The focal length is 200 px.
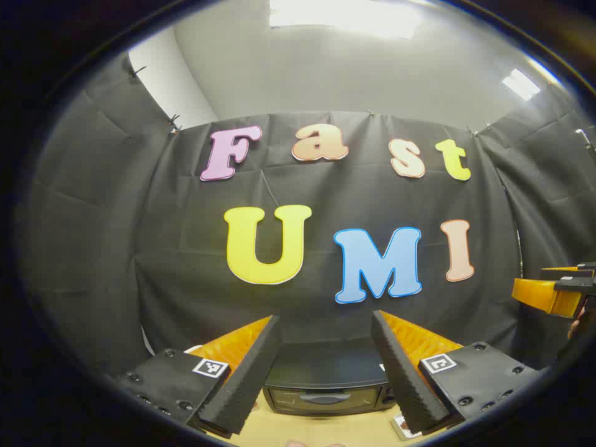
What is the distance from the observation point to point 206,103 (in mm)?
2082

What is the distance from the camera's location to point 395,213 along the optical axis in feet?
2.42

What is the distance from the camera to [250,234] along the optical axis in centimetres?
74.8

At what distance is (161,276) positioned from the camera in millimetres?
717

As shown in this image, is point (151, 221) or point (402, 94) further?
point (402, 94)

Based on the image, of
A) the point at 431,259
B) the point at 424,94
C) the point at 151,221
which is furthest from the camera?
the point at 424,94

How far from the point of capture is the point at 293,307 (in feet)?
2.18

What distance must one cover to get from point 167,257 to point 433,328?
1200 millimetres

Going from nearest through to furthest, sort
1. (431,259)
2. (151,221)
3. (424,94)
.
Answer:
(431,259) < (151,221) < (424,94)

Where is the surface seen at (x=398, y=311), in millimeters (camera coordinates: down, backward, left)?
(387, -618, -375)

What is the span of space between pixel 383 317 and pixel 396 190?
772mm

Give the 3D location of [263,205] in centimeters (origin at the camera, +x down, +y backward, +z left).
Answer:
(-8.1, -79.2, 14.0)

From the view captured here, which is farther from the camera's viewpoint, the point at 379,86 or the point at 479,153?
the point at 379,86

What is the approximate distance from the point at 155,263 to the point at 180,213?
0.969ft

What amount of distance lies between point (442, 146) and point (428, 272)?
0.79 meters

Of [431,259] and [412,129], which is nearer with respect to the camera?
[431,259]

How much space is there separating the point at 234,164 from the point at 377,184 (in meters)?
0.66

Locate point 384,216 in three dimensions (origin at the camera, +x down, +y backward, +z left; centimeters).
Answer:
(-3.4, -73.9, -34.5)

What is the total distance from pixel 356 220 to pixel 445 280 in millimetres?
490

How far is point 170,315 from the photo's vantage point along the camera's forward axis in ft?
2.24

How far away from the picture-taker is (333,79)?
1.75 m

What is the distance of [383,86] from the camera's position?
5.544ft

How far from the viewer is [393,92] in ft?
5.65
